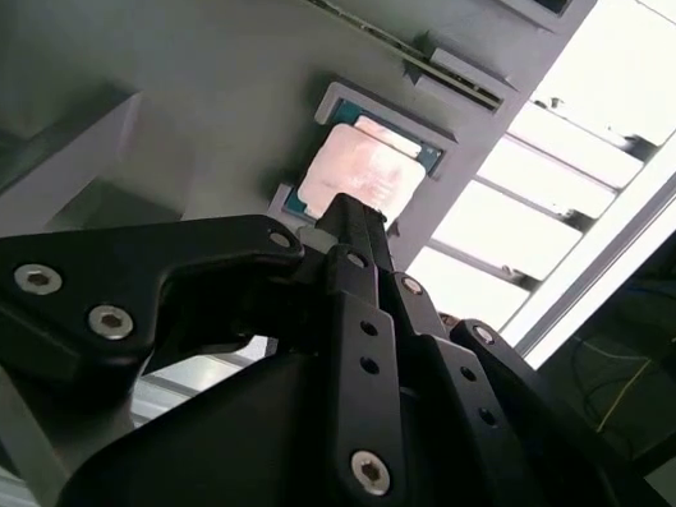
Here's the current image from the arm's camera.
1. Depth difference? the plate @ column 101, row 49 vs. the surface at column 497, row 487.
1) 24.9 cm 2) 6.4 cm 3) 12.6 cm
3
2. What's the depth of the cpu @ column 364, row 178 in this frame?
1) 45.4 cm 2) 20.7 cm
2
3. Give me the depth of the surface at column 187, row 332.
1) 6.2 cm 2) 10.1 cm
2
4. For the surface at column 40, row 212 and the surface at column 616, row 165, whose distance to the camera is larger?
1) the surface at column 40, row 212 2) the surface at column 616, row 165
2
